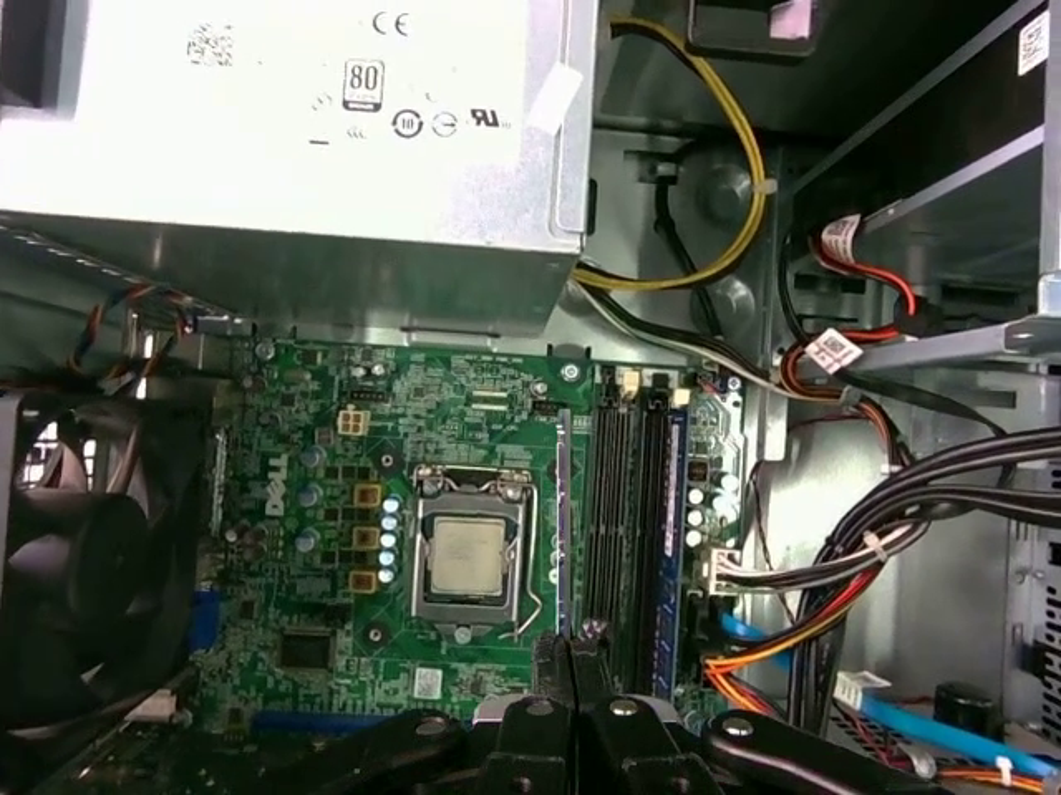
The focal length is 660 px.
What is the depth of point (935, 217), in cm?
21.5
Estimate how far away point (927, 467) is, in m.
0.23
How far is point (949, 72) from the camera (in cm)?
19.5
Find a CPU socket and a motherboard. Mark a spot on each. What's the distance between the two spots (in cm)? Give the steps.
CPU socket: at (476, 514), depth ≈ 28.1 cm
Motherboard: at (428, 509), depth ≈ 28.0 cm
Offset in the image plane ≈ 2.0 cm
Depth offset = 28.1 − 28.0 = 0.1 cm
Straight-line distance = √(offset in the image plane² + depth offset²) = √(2.0² + 0.1²) = 2.0 cm
